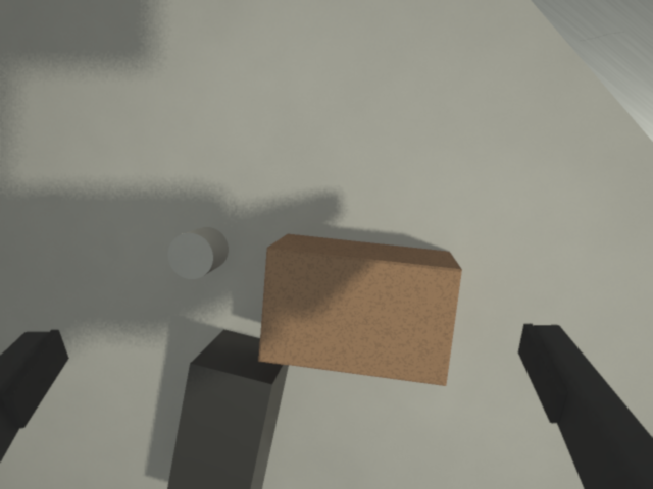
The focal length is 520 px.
**Can you tell me the distance from the gripper's fingers to the block located at (228, 416) in m? Round it.**
About 0.09 m

**Can you tell me the distance from the gripper's fingers to the box located at (359, 308) in m? Round it.**
About 0.07 m

**Can you tell me the distance from the gripper's fingers to the point at (53, 123) in m? Round it.**
About 0.17 m

**Can you tell me the distance from the gripper's fingers to the point at (329, 112) in m? Round it.**
About 0.12 m

